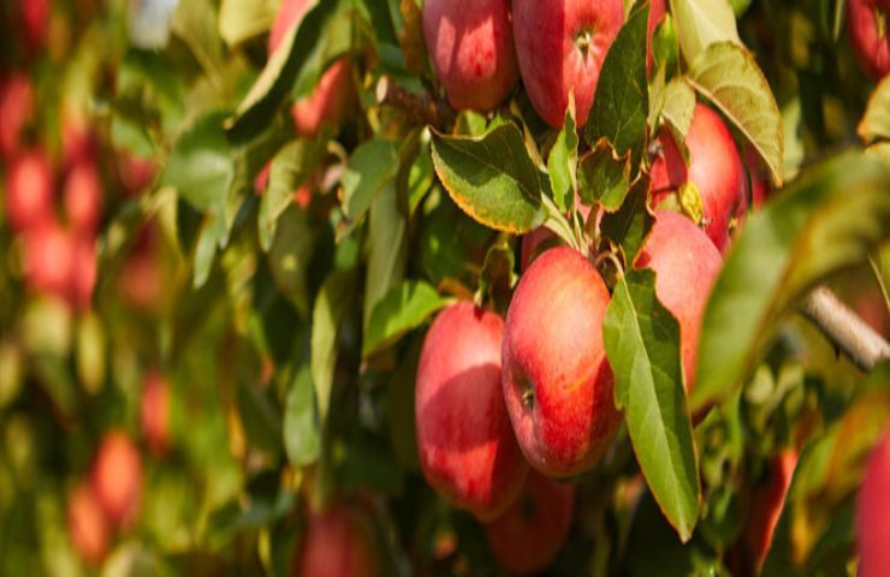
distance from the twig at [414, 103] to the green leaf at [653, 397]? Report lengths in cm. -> 18.8 cm.
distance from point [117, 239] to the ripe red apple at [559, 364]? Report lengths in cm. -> 36.6 cm.
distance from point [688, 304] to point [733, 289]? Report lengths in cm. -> 13.3 cm.
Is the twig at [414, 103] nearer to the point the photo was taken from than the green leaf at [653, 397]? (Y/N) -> N.
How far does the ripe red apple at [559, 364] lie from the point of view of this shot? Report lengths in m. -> 0.636 m.
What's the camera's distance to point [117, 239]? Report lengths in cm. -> 94.5 cm.
